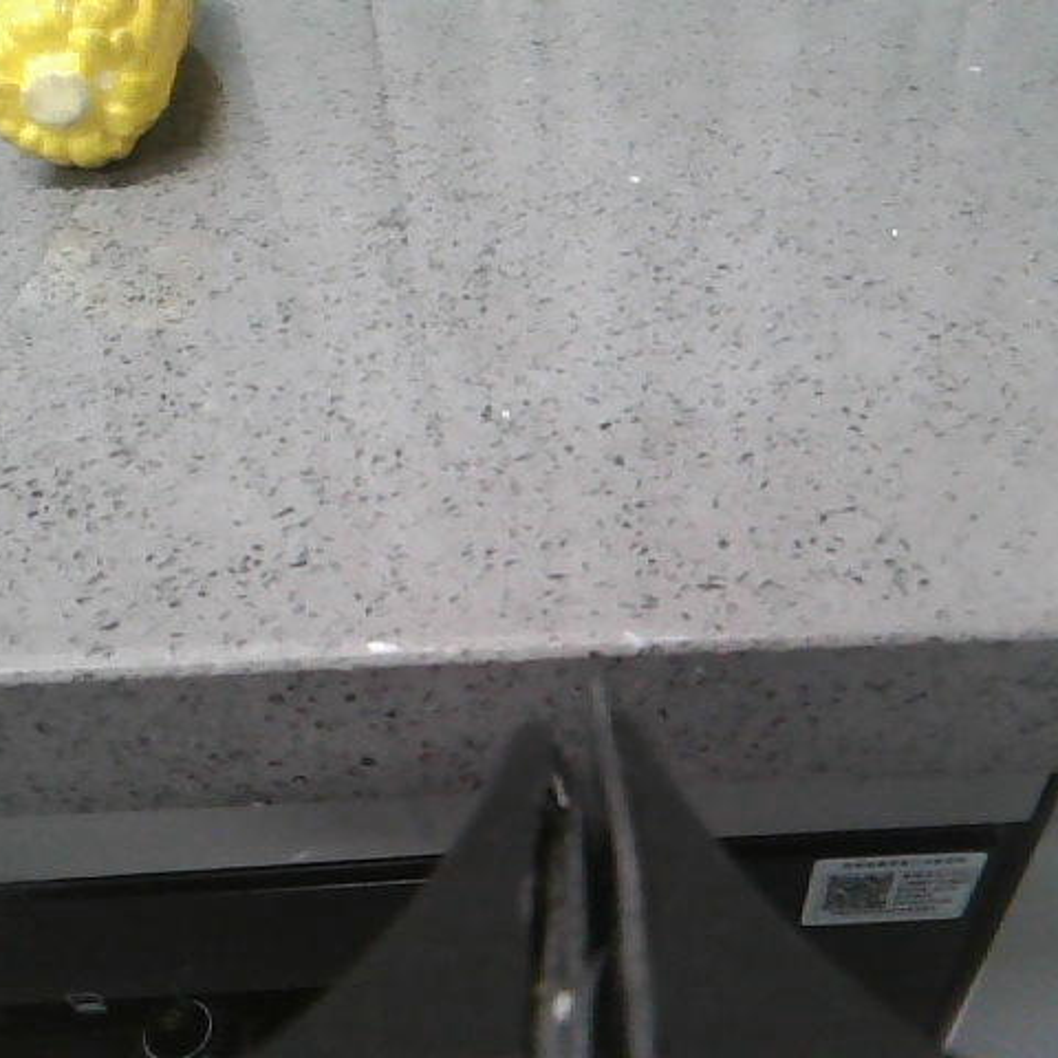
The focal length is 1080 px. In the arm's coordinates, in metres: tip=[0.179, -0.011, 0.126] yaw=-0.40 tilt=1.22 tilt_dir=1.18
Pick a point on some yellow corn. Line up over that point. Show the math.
Yellow corn: at (71, 76)
Spot straight below the gripper: (598, 926)
Error right in the image ≈ -0.124 m
Error up in the image ≈ 0.213 m
Image right, in the arm's axes = (cos(yaw), sin(yaw)) = (cos(-0.40), sin(-0.40)) = (0.921, -0.389)
Image up, in the arm's axes = (-sin(yaw), cos(yaw)) = (0.389, 0.921)
Move = error right · image right + error up · image up = -0.124 · (0.921, -0.389) + 0.213 · (0.389, 0.921) = (-0.031, 0.244) m
Goal = tip + move = (0.179, -0.011) + (-0.031, 0.244) = (0.148, 0.233) m
Length of the move = √((-0.031)² + 0.244²) = 0.246 m
Lined up before moving (within 0.02 m)? 0.246 ≥ 0.02, so no
